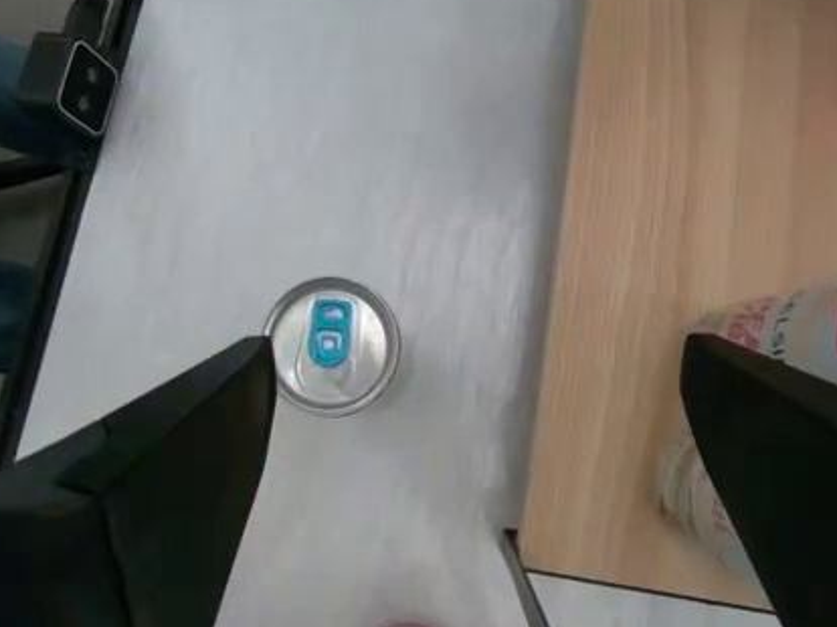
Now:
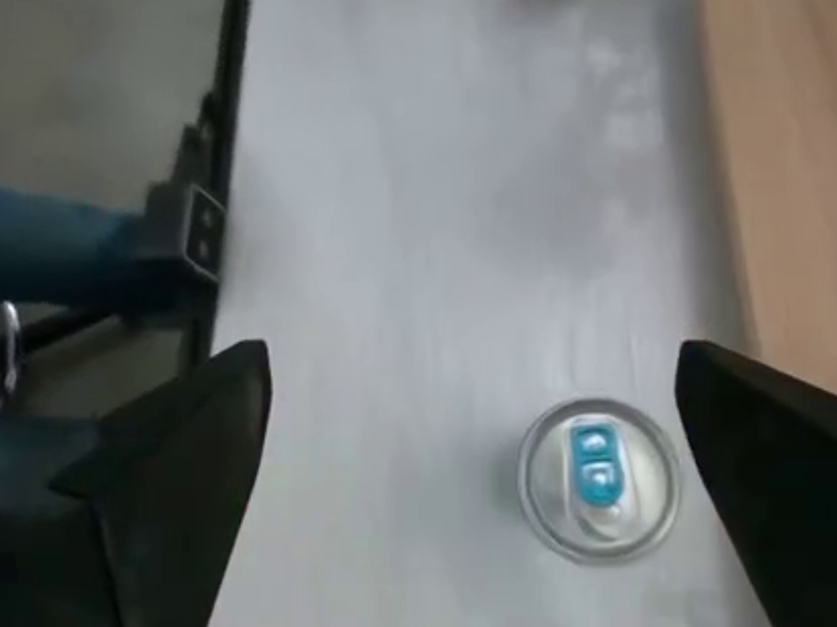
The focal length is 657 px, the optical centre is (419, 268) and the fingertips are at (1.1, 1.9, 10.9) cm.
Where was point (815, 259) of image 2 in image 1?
[626, 212]
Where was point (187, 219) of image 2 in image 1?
[66, 71]
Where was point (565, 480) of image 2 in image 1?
[302, 342]
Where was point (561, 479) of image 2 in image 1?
[298, 340]
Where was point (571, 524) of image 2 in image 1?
[301, 380]
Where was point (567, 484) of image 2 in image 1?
[303, 346]
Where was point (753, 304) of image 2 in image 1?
[560, 245]
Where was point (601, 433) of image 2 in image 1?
[340, 308]
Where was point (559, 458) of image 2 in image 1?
[301, 323]
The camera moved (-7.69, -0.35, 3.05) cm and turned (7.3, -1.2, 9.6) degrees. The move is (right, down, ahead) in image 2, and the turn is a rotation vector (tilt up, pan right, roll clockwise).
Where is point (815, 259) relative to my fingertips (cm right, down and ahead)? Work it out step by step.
Match in image 1: (626, 212)
Lens distortion: small
With the camera's turn undone = (626, 212) rotated by (-7.3, 1.2, -9.6) degrees = (635, 260)
Disparity in x = 635 - 815 = -180 px
Pixels from centre = 635 - 419 = 216 px
Depth = (focal length * move right - pixels from centre * move ahead) / disparity = (657 * (-7.69) - 216 * 3.05) / (-180) = (-5052.33 - 658.8) / (-180) = -5711.13 / (-180) = 31.7 cm
Right of the camera: about 19.3 cm
Down from the camera: about -0.4 cm
Offset = (right, down, depth) - fingertips = (19.3, -0.4, 31.7) - (1.1, 1.9, 10.9) = (18.2, -2.3, 20.8) cm
Would the fingertips close on that exact spot? no
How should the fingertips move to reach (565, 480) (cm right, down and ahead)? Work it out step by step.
Match in image 1: (302, 342)
Lens distortion: small
With the camera's turn undone = (302, 342) rotated by (-7.3, 1.2, -9.6) degrees = (335, 446)
Disparity in x = 335 - 565 = -230 px
Pixels from centre = 335 - 419 = -84 px
Depth = (focal length * move right - pixels from centre * move ahead) / disparity = (657 * (-7.69) - (-84) * 3.05) / (-230) = (-5052.33 - (-256.2)) / (-230) = -4796.13 / (-230) = 20.9 cm
Right of the camera = (x - centre x) * depth / focal length = (565 - 419) * 20.9 / 657 = 4.6 cm
Down from the camera = (y - centre y) * depth / focal length = (480 - 268) * 20.9 / 657 = 6.7 cm
Offset = (right, down, depth) - fingertips = (4.6, 6.7, 20.9) - (1.1, 1.9, 10.9) = (3.5, 4.8, 10.0) cm
Would the fingertips close on that exact spot? no
